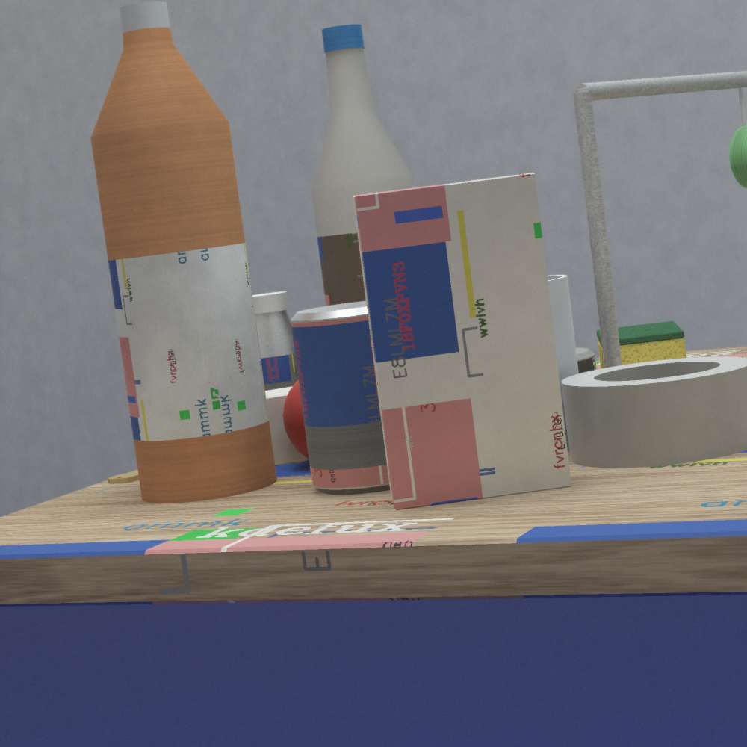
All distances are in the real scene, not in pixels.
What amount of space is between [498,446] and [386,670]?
305.0 cm

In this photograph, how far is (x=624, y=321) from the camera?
15.302ft

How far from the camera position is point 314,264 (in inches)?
205.03

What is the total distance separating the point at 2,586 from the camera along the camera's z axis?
988mm

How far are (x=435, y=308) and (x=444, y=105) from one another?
156.83 inches

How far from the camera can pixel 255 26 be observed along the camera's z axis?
519.6 centimetres

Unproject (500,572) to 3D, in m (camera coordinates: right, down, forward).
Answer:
(0.062, 0.097, 0.854)

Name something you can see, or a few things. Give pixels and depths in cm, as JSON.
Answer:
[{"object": "key", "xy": [124, 478], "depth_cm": 120.8}, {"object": "bottle", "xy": [179, 274], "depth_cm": 107.5}]

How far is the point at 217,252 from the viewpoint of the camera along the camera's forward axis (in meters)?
1.085

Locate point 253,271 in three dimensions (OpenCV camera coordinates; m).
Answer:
(-0.366, -0.312, 5.340)

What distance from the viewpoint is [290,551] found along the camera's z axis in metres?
0.904

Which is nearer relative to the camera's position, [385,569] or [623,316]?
[385,569]

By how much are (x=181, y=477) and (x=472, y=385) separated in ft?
0.731

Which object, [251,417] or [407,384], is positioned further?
[251,417]

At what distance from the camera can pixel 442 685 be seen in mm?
3773

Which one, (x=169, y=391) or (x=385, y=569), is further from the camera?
(x=169, y=391)

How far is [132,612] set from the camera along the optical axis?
4.888 m

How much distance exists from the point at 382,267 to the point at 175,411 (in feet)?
0.655
